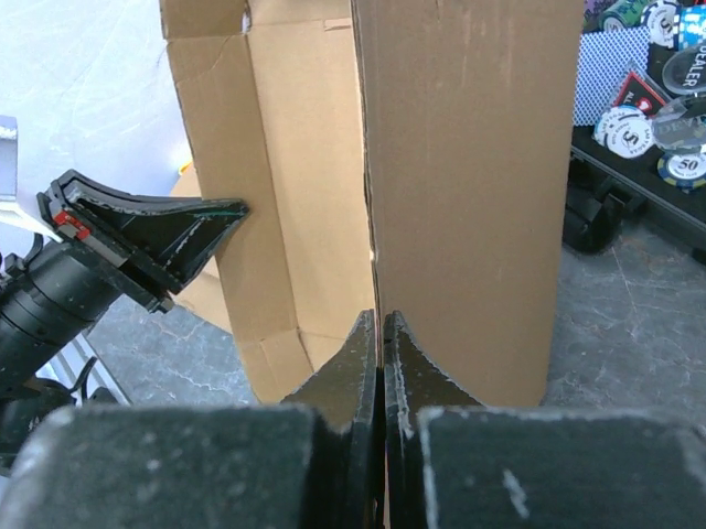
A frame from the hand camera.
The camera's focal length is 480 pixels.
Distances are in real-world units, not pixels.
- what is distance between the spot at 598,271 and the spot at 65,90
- ~0.717 m
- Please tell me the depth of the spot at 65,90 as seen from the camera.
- ~0.686 m
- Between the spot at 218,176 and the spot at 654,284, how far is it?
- ~0.345 m
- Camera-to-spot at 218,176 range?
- ~0.362 m
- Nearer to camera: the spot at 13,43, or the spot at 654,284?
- The spot at 654,284
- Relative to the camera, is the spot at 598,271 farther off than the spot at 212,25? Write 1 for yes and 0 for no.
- 1
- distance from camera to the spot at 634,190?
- ~0.342 m
